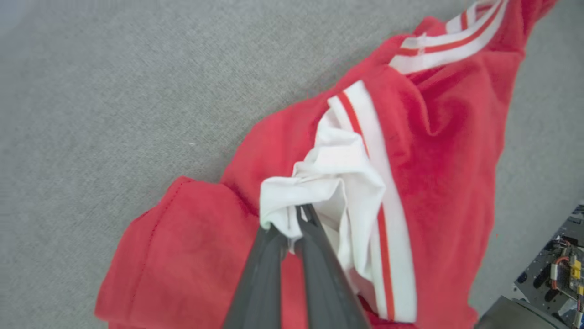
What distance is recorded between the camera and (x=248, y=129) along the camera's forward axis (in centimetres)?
16.0

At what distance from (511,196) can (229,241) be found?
0.233m

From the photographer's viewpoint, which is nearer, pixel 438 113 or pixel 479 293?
pixel 438 113

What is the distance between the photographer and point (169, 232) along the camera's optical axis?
0.137 metres

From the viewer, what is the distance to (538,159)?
18.4 centimetres

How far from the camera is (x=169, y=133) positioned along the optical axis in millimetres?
160

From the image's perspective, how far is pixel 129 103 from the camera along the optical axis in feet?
0.530

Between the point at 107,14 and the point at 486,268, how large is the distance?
377 millimetres

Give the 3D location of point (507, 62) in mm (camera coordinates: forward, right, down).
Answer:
(149, 152, -67)

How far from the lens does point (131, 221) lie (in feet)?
0.525

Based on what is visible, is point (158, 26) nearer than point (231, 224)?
No

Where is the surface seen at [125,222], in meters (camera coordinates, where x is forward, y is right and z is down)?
(0.160, -0.121, 0.048)

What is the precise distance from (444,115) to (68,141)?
0.268 meters

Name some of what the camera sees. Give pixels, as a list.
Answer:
- white sleeve (329, 173)

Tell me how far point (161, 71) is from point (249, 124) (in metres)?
0.077

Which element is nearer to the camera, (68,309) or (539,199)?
(68,309)

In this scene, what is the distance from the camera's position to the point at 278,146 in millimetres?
139

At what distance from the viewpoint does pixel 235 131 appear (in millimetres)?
160
